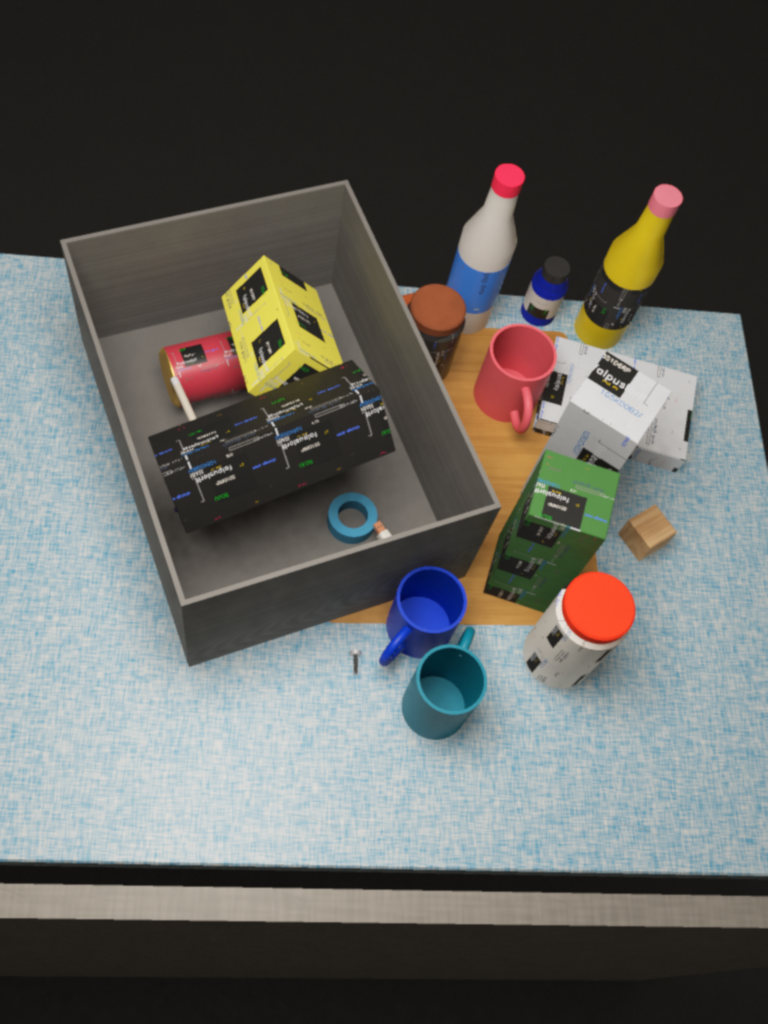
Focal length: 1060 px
Input: What's the depth to the surface at [761, 869] in cm?
Output: Approx. 102.7 cm
Input: How far is the box at [272, 444] from where the picture was taken in cm?
Output: Approx. 94.4 cm
Input: From where this photo was taken, how far away is the mug at [425, 608] in cm?
Output: Approx. 109.5 cm
Input: What's the camera's distance to the surface at [432, 291] in cm?
Output: Approx. 113.6 cm
